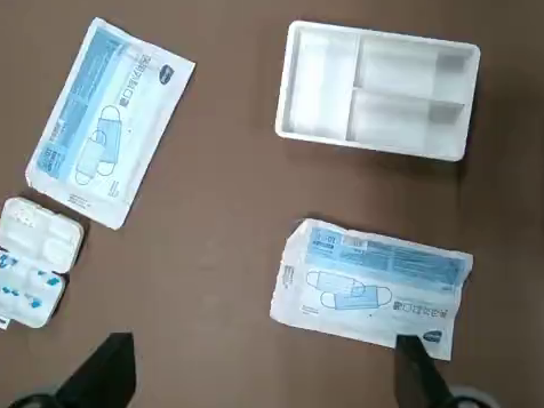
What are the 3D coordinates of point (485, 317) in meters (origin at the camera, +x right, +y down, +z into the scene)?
(0.282, 0.150, 0.574)

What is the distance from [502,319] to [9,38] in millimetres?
756

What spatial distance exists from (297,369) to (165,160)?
1.090ft

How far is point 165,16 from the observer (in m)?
0.58

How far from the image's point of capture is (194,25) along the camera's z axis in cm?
58.0

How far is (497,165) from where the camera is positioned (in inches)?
22.06

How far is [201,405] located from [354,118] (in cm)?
44.0

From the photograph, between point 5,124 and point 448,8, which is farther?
point 5,124

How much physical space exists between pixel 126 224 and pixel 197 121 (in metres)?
0.17

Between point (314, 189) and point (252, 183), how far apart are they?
83mm

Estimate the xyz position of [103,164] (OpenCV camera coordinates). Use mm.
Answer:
(-221, -53, 592)

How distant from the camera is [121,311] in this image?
614mm

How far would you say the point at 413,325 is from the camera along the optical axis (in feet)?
1.88

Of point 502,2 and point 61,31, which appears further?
point 61,31

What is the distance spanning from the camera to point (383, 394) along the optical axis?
59.2cm

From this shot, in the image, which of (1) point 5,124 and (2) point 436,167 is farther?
(1) point 5,124

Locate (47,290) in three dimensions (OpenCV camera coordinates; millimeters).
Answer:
(-302, 117, 610)

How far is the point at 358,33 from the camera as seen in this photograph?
0.54 meters

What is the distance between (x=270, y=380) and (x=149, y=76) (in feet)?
1.43

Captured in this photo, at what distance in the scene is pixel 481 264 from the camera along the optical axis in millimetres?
570

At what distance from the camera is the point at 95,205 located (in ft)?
1.97
